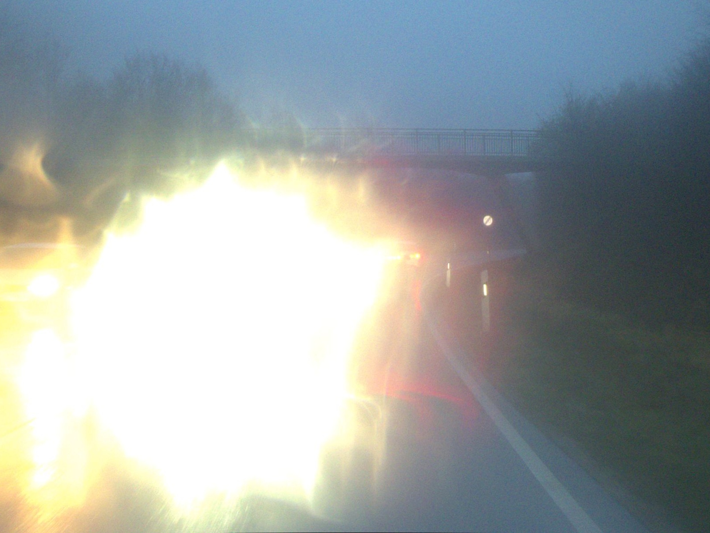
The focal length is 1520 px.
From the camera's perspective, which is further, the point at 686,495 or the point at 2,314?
the point at 2,314

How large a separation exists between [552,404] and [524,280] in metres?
10.7

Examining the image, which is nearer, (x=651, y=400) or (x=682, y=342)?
(x=651, y=400)

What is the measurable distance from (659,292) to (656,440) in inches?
901

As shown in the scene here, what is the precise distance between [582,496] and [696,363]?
11.5 metres

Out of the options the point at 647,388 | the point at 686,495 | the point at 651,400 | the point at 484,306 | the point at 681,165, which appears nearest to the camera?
the point at 686,495

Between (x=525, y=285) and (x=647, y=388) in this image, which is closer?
(x=647, y=388)

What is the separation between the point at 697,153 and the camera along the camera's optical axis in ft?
103

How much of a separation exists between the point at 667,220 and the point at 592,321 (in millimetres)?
4265

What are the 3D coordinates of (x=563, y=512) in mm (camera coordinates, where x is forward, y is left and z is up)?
(9239, -1266, -1483)

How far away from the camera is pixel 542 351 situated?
20871mm

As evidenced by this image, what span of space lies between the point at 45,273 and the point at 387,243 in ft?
39.3

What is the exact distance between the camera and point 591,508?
8691 millimetres

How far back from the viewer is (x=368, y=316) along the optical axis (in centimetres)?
3762

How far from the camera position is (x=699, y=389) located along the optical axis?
17.3 metres

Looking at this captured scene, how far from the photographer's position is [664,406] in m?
14.8

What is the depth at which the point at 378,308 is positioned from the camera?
37399 millimetres

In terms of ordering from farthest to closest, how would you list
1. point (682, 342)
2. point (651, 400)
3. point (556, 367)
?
point (682, 342) > point (556, 367) > point (651, 400)

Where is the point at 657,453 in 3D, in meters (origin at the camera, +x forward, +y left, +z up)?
(11.67, -2.32, -1.42)

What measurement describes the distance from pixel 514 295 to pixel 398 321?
11498 millimetres

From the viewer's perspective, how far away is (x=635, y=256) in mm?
39561

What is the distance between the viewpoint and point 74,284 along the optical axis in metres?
27.6

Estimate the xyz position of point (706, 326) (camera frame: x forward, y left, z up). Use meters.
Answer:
(29.26, -6.75, -1.15)
